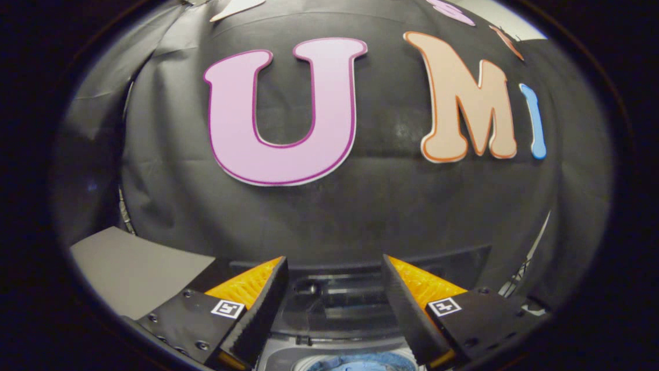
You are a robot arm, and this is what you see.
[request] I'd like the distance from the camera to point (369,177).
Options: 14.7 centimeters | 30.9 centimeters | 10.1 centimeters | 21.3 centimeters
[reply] 30.9 centimeters
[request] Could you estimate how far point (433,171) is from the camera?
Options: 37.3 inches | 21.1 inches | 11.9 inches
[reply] 11.9 inches
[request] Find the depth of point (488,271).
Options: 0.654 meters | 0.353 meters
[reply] 0.353 meters
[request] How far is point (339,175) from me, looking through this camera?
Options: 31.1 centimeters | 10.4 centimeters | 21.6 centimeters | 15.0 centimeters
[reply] 31.1 centimeters
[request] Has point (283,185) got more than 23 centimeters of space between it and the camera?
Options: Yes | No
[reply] Yes
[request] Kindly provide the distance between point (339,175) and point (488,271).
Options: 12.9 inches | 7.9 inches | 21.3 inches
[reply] 21.3 inches
